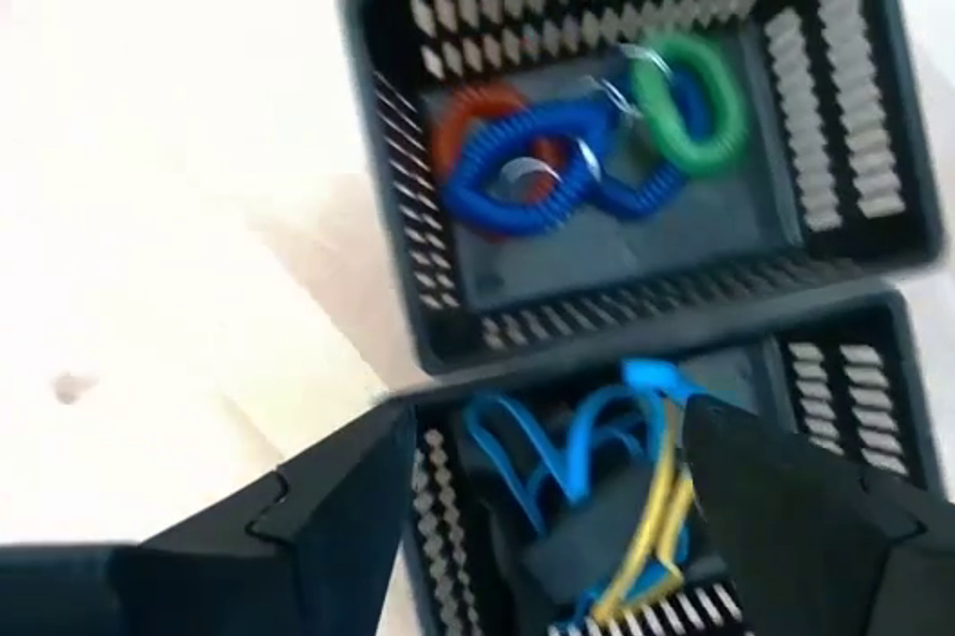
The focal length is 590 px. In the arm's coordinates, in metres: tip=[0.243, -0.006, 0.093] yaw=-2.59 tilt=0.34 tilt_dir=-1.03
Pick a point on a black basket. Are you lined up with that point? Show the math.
Black basket: pixel (816, 217)
Where the gripper would land: (539, 385)
Offset right in the picture ≈ 0.101 m
Offset up in the picture ≈ 0.053 m
Picture right, in the arm's axes = (cos(yaw), sin(yaw)) = (cos(-2.59), sin(-2.59)) = (-0.852, -0.524)
Picture up, in the arm's axes = (-sin(yaw), cos(yaw)) = (0.524, -0.852)
Move = offset right * picture right + offset up * picture up = 0.101 * (-0.852, -0.524) + 0.053 * (0.524, -0.852) = (-0.058, -0.098) m
Goal = tip + move = (0.243, -0.006) + (-0.058, -0.098) = (0.185, -0.104) m
Length of the move = sqrt((-0.058)^2 + (-0.098)^2) = 0.114 m
Lined up (within 0.02 m)? 0.114 >= 0.02, so no
